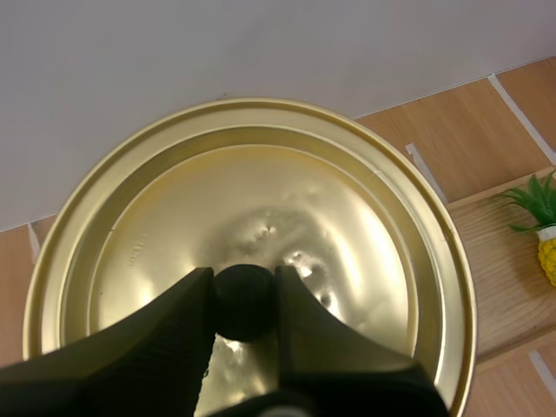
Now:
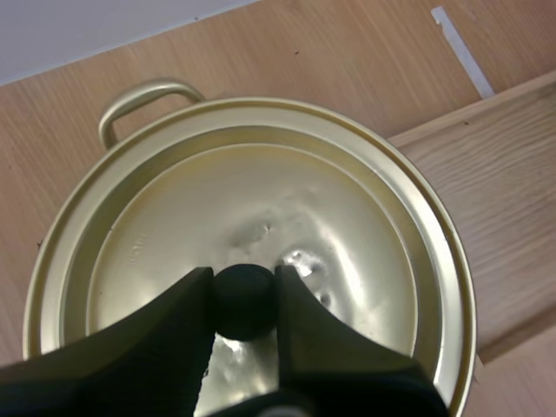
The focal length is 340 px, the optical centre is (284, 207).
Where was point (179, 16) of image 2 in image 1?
hidden
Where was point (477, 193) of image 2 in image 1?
hidden
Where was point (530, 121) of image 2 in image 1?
[471, 223]
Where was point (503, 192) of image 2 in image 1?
hidden
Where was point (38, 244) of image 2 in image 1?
hidden
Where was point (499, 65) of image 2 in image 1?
[452, 183]
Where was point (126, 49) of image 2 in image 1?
hidden
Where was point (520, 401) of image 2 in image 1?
out of view
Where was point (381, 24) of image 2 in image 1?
hidden
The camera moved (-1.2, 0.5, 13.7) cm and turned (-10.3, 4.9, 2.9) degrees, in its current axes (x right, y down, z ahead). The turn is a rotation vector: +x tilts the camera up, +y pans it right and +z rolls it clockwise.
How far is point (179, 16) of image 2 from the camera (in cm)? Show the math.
Same point in image 1: hidden, so can't triangulate
Depth by eye ≈ 25.6 cm
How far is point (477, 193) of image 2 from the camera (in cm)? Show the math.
Same point in image 1: hidden, so can't triangulate
Depth by eye ≈ 24.5 cm
